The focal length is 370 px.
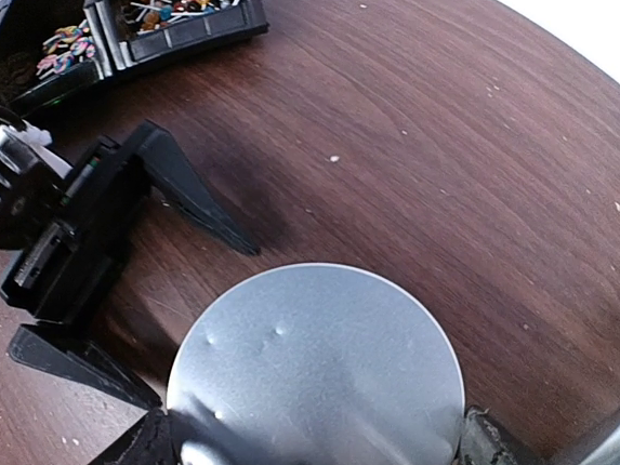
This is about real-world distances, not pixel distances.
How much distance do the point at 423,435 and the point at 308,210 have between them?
15.4 cm

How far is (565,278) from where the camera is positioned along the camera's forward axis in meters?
0.199

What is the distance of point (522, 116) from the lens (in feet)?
0.809

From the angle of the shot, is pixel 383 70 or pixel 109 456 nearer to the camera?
pixel 109 456

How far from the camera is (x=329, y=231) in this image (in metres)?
0.215

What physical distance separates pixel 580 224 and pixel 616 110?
0.157 meters

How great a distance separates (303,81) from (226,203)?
0.112 metres

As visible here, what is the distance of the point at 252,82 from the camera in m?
0.261

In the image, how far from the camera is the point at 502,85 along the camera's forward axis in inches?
10.18

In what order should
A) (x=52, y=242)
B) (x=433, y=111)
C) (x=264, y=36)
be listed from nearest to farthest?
(x=52, y=242) < (x=433, y=111) < (x=264, y=36)

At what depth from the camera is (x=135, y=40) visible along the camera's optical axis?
22.8cm

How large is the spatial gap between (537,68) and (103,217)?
0.359 metres

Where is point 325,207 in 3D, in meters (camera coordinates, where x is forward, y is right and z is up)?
(0.221, 0.009, 0.015)

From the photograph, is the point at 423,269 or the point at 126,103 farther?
the point at 126,103

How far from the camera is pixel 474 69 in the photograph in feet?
0.870

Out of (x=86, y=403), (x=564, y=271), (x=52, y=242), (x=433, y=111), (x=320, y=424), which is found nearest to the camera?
(x=320, y=424)

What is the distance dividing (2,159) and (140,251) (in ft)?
0.447

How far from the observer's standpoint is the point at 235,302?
0.332 ft

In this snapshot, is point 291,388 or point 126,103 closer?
point 291,388

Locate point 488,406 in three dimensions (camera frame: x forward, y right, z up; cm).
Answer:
(17.4, 10.1, -9.7)

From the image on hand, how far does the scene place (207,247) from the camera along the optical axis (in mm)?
214

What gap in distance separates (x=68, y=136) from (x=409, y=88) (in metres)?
0.277

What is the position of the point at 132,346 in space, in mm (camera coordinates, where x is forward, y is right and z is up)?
(191, -104, -67)
